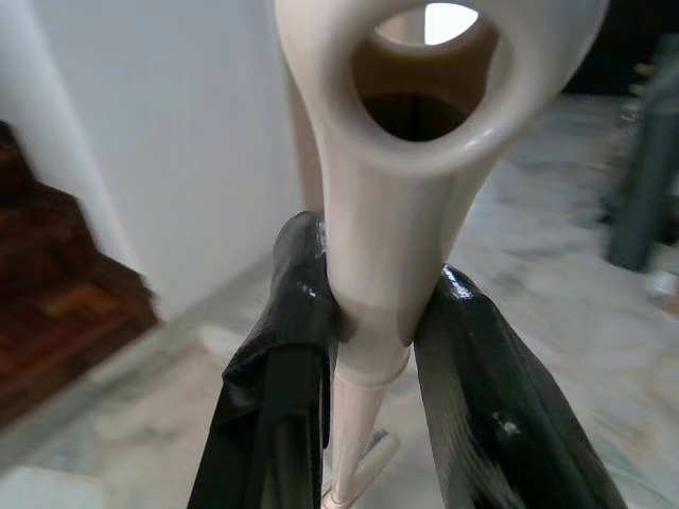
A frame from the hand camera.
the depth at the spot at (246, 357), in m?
0.061 m.
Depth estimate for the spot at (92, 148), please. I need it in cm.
84.5 cm.
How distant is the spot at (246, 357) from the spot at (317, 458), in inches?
0.7 in.
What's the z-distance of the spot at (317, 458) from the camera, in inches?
2.4 in.
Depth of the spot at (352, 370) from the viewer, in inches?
4.2 in.
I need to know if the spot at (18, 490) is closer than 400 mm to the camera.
No.
